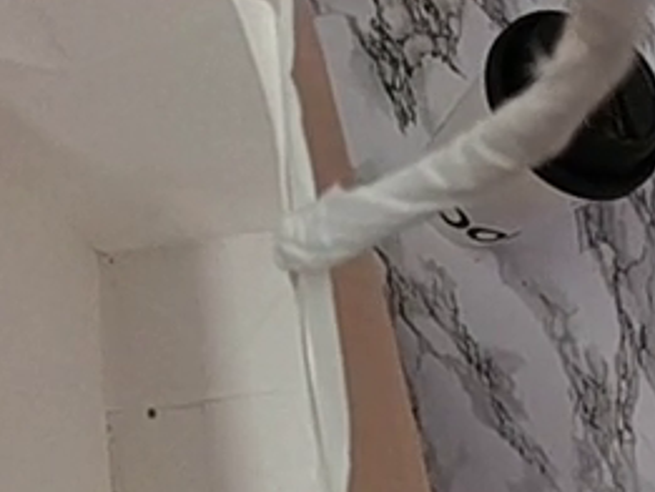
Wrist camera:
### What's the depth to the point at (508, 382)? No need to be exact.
Estimated at 17 inches.

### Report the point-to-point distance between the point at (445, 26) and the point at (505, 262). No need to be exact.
roughly 6 inches

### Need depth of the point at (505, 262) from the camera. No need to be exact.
Somewhere near 18 inches.

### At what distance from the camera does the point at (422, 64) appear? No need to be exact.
The camera is 19 inches from the point at (422, 64).

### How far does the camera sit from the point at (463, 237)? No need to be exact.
Around 18 inches.

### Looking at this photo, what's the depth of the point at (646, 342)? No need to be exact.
Looks like 18 inches.

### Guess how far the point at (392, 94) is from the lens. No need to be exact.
Maybe 18 inches.

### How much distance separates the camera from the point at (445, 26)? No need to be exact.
19 inches.

